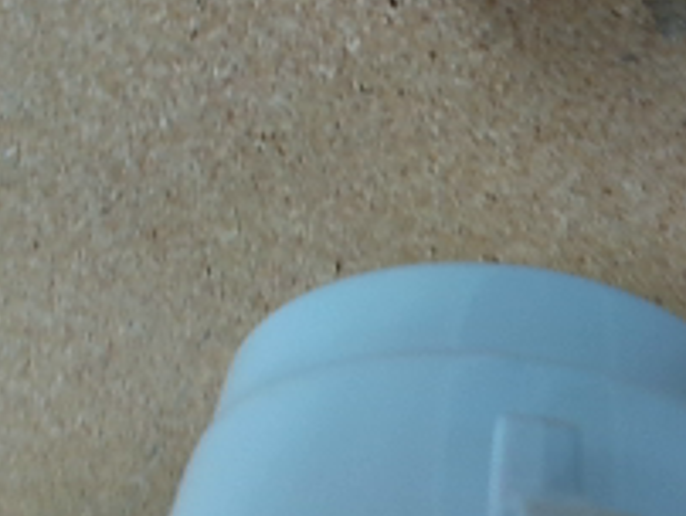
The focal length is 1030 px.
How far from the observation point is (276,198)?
0.265 m

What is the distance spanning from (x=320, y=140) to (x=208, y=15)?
40 millimetres

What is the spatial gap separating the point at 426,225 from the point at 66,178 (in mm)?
90

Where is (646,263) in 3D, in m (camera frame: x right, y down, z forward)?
(0.082, 0.001, 0.274)

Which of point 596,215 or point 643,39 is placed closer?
point 643,39

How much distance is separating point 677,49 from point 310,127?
0.285 ft

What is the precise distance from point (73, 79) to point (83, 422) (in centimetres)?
12.6

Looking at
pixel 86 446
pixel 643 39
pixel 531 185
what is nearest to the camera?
pixel 643 39

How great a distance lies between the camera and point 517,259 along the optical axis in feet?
0.903

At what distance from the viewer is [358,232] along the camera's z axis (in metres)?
0.272

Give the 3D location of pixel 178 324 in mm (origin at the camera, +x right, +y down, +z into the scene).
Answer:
(-46, 19, 298)

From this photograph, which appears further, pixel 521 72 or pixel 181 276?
pixel 181 276

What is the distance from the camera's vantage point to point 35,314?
0.297 metres

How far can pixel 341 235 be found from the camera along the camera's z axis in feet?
0.894

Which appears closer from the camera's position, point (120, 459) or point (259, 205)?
point (259, 205)

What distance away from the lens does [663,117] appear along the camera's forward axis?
0.795 feet

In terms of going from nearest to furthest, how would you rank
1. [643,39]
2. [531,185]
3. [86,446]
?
[643,39] < [531,185] < [86,446]

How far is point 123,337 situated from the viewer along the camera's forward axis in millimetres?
303

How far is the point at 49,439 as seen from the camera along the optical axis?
0.336 metres

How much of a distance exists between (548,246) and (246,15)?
0.099 m

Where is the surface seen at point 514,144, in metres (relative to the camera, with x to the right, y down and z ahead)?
(0.042, -0.028, 0.250)

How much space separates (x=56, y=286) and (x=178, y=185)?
2.03 inches

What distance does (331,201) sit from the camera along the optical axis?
10.43 inches
